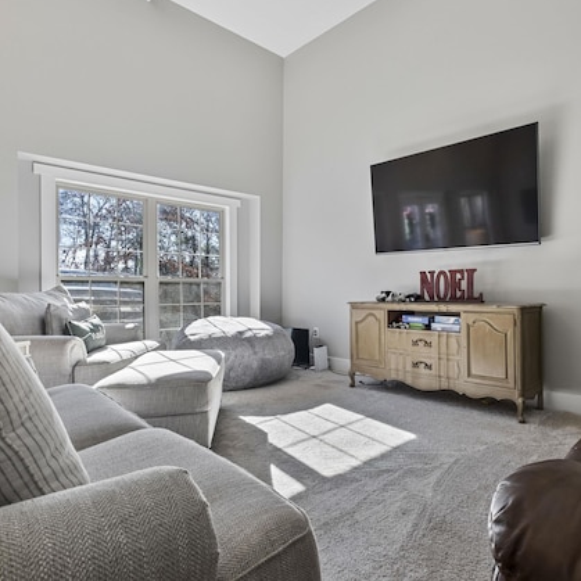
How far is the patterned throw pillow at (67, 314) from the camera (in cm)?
272.1
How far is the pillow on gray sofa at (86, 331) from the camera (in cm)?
278.9
